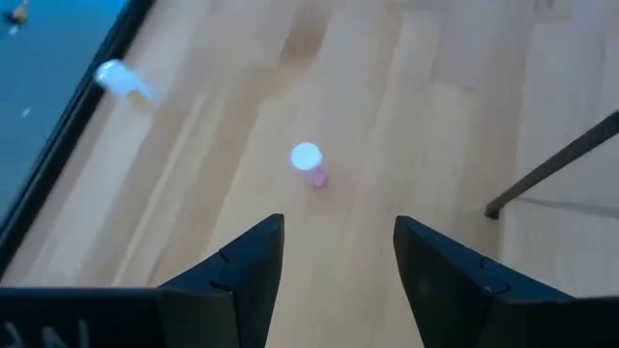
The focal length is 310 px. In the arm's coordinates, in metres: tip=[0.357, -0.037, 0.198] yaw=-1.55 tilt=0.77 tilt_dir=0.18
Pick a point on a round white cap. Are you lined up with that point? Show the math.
Round white cap: pixel (306, 156)
Going straight down, the gripper lands at: (357, 282)
Gap right in the image ≈ -0.039 m
Gap up in the image ≈ 0.104 m
Image right, in the arm's axes = (cos(yaw), sin(yaw)) = (cos(-1.55), sin(-1.55)) = (0.021, -1.000)
Image up, in the arm's axes = (-sin(yaw), cos(yaw)) = (1.000, 0.021)
Move = gap right * image right + gap up * image up = -0.039 * (0.021, -1.000) + 0.104 * (1.000, 0.021) = (0.103, 0.041) m
Target = tip + move = (0.357, -0.037) + (0.103, 0.041) = (0.460, 0.004) m
Length of the move = sqrt(0.103^2 + 0.041^2) = 0.111 m
Lined up (within 0.02 m)? 0.111 >= 0.02, so no
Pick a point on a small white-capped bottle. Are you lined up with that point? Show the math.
Small white-capped bottle: pixel (119, 80)
Going straight down, the gripper lands at: (357, 282)
Gap right in the image ≈ -0.269 m
Gap up in the image ≈ 0.231 m
Image right, in the arm's axes = (cos(yaw), sin(yaw)) = (cos(-1.55), sin(-1.55)) = (0.021, -1.000)
Image up, in the arm's axes = (-sin(yaw), cos(yaw)) = (1.000, 0.021)
Move = gap right * image right + gap up * image up = -0.269 * (0.021, -1.000) + 0.231 * (1.000, 0.021) = (0.225, 0.274) m
Target = tip + move = (0.357, -0.037) + (0.225, 0.274) = (0.582, 0.237) m
Length of the move = sqrt(0.225^2 + 0.274^2) = 0.355 m
Lined up (within 0.02 m)? 0.355 >= 0.02, so no
